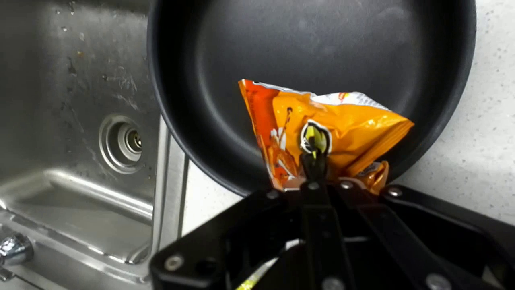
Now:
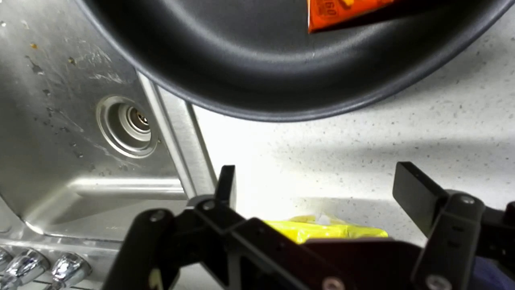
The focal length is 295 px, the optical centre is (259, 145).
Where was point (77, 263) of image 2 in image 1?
[23, 246]
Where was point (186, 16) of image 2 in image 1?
[212, 100]
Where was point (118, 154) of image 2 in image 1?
[103, 162]
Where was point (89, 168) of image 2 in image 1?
[71, 163]
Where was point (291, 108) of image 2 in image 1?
[258, 191]
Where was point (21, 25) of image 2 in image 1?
[78, 35]
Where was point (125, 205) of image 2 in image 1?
[89, 209]
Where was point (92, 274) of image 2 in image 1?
[31, 261]
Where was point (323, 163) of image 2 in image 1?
hidden
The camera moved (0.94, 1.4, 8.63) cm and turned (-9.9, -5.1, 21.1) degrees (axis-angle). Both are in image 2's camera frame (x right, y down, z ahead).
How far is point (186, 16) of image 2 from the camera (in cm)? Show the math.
Same point in image 1: (212, 100)
Lens distortion: small
Without the rotation = (212, 100) rotated by (9.9, 5.1, -21.1) degrees = (214, 64)
Disparity in y = 64 - 16 = 48 px
Pixels from centre = 64 - 145 = -81 px
Depth = (focal length × move down - pixels from centre × move ahead) / disparity = (295 × 1.4 - (-81) × 8.63) / 48 = (413 - (-699.03)) / 48 = 1112.03 / 48 = 23.2 cm
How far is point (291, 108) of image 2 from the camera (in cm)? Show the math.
Same point in image 1: (258, 191)
Lens distortion: small
Without the rotation = (258, 191) rotated by (9.9, 5.1, -21.1) degrees = (291, 133)
Disparity in y = 133 - 108 = 25 px
Pixels from centre = 133 - 145 = -12 px
Depth = (focal length × move down - pixels from centre × move ahead) / disparity = (295 × 1.4 - (-12) × 8.63) / 25 = (413 - (-103.56)) / 25 = 516.56 / 25 = 20.7 cm
